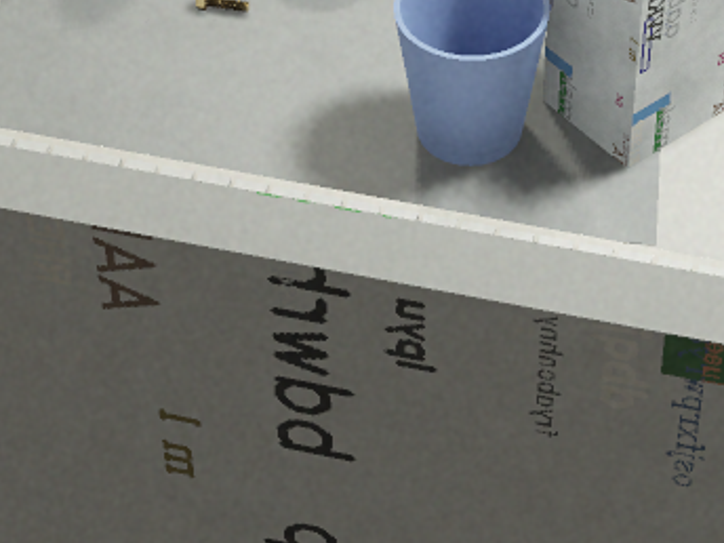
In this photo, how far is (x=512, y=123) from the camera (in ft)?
3.934

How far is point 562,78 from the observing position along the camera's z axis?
1219 millimetres

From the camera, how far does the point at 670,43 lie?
1166 mm

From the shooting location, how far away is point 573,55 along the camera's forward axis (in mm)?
1200

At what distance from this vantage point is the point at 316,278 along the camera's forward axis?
0.565m

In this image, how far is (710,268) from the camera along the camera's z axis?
1143 mm

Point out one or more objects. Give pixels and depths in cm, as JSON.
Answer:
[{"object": "cup", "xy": [472, 22], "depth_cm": 121.8}]
